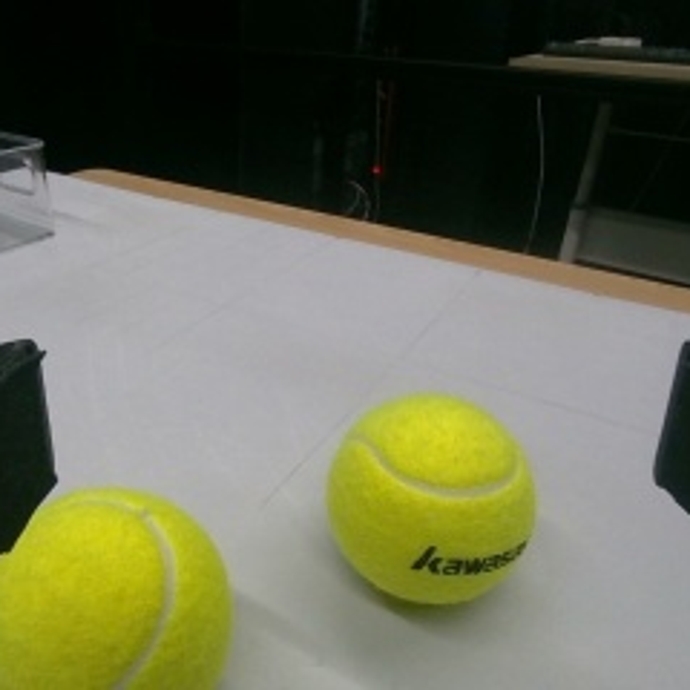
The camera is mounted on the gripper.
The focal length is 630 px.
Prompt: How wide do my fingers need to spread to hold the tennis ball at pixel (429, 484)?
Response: 2.4 in

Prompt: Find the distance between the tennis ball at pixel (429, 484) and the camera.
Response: 6.8 in

